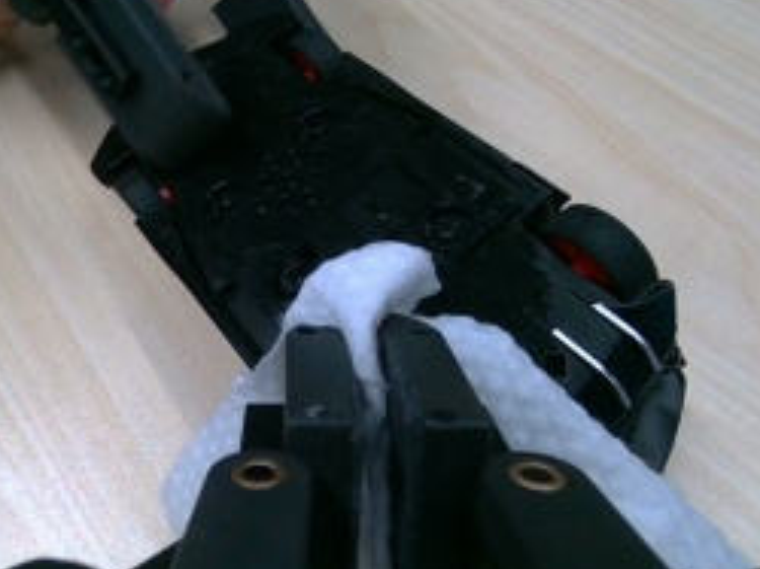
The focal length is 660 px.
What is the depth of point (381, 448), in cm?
8.9
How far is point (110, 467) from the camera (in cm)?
14.6
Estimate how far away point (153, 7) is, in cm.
13.6
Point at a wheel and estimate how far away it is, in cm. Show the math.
Position in the image: (597, 247)
Endpoints: (563, 213), (640, 291)
Size in pixels = √((640 - 563)² + (291 - 213)²) = 110 px
Actual size ≈ 1.7 cm
Depth = focal length × actual size / size in pixels = 660 × 1.7 / 110 = 10.2 cm
